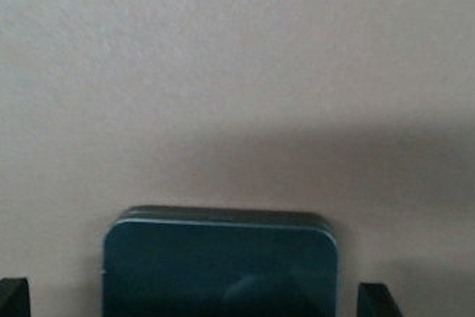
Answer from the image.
1. If the hand keeps moving straight where it points, how far until the fingertips are level with the phone? Report lengths in millimetres.
7
2. What would it take, sideways and vertically, for the arm to point at the phone? Report lengths in millimetres. Use signs: + is right and up.
+6, -5
